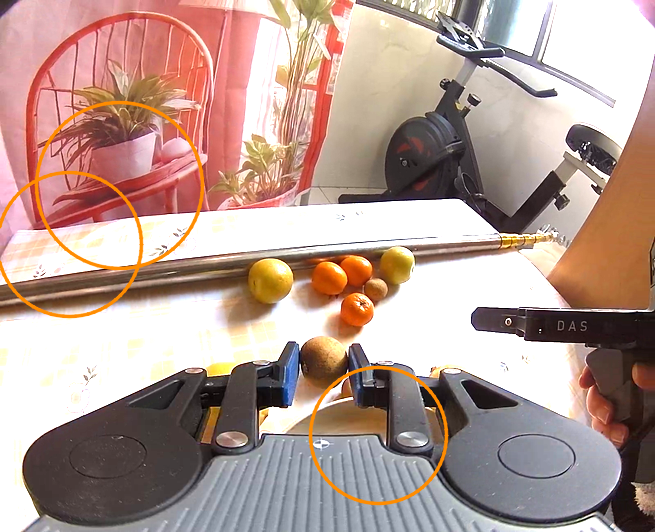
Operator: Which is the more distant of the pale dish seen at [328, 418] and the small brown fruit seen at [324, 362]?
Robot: pale dish
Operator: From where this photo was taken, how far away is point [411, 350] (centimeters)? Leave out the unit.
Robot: 31.7
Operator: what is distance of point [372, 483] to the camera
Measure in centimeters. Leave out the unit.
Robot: 4.7
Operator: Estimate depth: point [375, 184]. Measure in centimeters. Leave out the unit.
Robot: 162.6
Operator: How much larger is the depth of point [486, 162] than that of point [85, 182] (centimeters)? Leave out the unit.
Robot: 73.9
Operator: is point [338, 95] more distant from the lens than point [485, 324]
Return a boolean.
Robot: true
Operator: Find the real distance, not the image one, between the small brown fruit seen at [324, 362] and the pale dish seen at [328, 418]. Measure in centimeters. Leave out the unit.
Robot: 11.5
